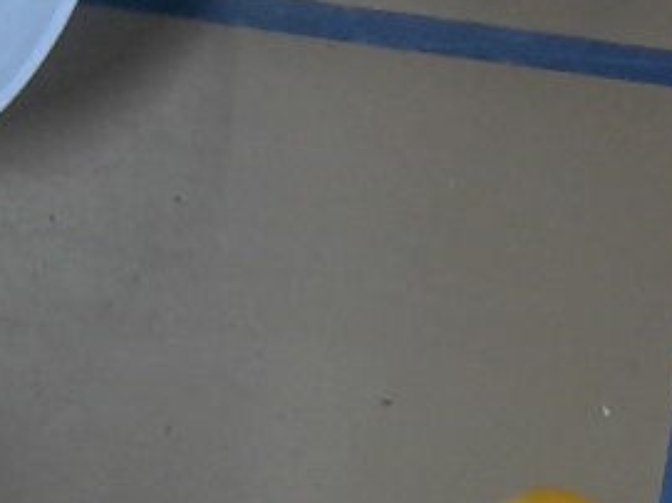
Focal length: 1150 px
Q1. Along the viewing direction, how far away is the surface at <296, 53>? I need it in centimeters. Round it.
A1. ~34 cm.

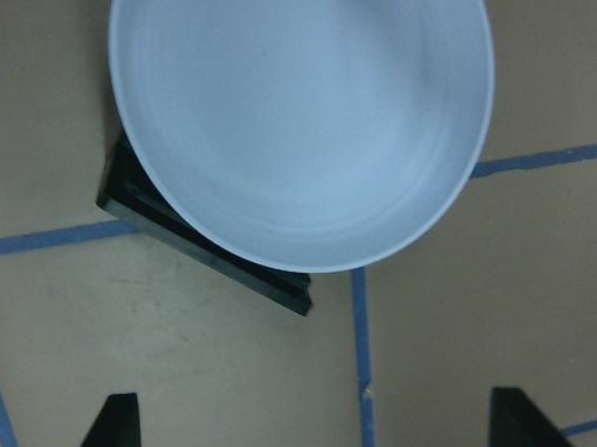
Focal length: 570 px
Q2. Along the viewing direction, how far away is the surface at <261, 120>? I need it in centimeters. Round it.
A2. ~31 cm.

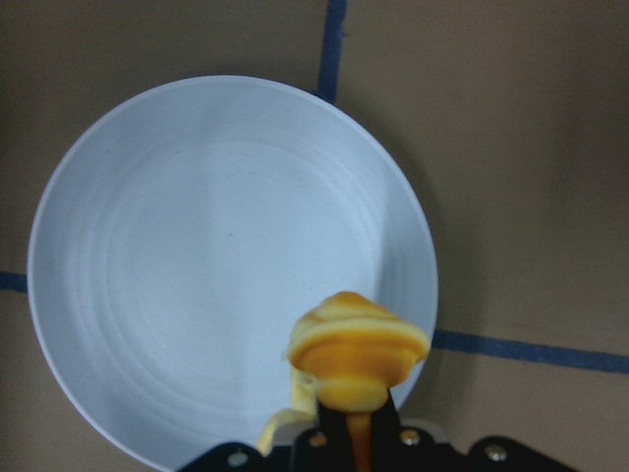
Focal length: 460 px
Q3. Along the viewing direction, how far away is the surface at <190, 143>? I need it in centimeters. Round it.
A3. ~24 cm.

